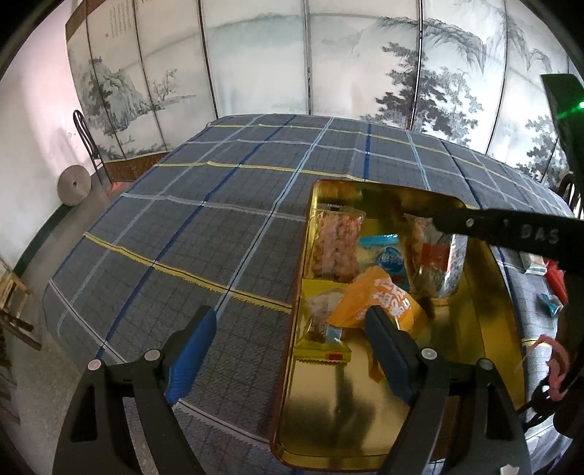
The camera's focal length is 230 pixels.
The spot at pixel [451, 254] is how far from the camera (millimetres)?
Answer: Looks like 140 mm.
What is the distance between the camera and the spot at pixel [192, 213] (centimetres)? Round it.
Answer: Depth: 28 cm.
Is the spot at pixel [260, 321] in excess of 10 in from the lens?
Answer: no
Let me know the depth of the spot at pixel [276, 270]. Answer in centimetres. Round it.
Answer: It's 21 cm away.
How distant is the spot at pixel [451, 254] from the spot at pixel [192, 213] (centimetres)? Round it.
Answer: I get 29 cm.
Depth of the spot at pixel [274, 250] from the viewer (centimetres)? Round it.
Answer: Around 23 cm.
